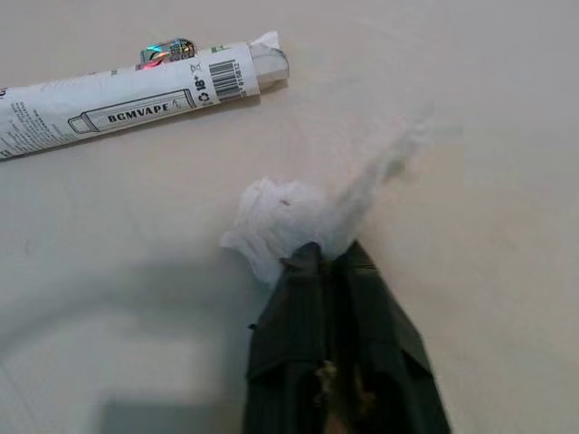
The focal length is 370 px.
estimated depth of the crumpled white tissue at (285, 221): 105 millimetres
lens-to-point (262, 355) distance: 66 millimetres
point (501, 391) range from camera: 88 millimetres
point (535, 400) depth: 86 millimetres
